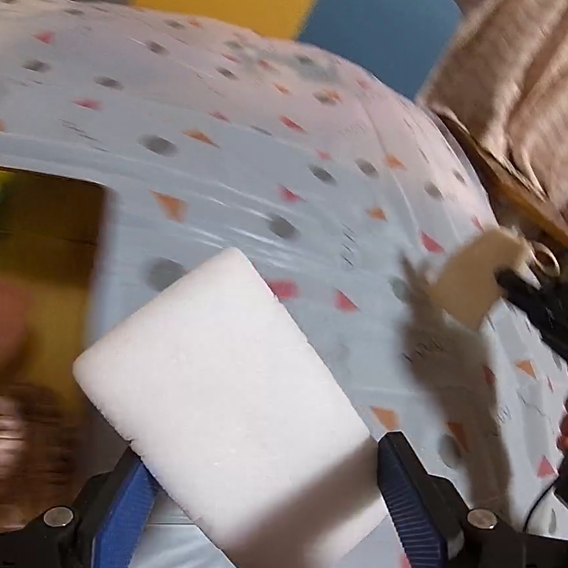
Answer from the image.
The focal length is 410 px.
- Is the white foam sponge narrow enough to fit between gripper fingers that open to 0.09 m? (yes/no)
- Yes
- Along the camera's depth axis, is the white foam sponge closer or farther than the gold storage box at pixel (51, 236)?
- Closer
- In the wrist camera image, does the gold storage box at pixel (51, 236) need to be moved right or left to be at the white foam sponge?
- Right
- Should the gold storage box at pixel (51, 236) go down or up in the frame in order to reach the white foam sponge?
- Down
